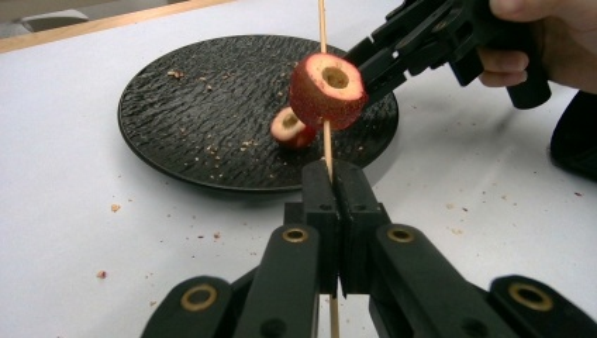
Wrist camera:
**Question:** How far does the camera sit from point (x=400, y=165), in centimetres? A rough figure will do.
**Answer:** 22 cm

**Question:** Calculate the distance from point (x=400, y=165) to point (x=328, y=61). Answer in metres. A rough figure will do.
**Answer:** 0.14 m

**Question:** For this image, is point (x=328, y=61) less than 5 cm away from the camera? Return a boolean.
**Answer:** False

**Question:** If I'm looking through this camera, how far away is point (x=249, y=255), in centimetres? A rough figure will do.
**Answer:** 17 cm

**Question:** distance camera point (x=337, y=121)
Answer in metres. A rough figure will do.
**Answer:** 0.10 m

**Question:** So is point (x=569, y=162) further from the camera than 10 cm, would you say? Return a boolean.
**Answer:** True

